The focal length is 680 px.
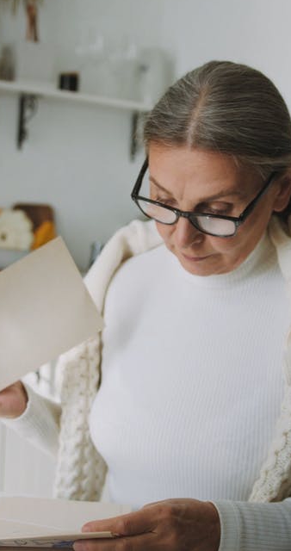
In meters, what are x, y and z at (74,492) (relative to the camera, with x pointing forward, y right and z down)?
(1.17, -0.12, 0.38)

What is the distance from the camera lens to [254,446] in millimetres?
1008

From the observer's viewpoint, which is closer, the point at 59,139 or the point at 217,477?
the point at 217,477

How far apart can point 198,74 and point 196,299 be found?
0.37 m

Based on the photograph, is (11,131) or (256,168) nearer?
(256,168)

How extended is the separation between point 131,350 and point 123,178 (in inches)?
68.4

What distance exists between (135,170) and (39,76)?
608mm

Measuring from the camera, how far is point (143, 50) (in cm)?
275

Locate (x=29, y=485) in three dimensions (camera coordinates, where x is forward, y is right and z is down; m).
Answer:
(2.13, -0.37, 0.66)

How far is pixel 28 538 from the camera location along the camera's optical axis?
2.34ft

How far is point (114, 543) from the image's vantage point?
76 cm

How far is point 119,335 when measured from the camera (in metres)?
1.19

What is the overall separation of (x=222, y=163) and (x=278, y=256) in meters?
0.23

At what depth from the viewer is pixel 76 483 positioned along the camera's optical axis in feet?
3.83

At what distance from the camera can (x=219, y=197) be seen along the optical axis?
975mm

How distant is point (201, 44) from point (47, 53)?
60 centimetres

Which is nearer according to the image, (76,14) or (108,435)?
(108,435)

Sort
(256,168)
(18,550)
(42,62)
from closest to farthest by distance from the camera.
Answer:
(18,550) → (256,168) → (42,62)

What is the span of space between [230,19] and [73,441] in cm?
180

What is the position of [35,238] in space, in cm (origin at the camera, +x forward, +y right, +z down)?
(252, -41, -14)

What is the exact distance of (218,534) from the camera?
846mm

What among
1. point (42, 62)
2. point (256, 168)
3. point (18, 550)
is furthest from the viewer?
point (42, 62)

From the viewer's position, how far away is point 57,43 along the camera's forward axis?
257 cm
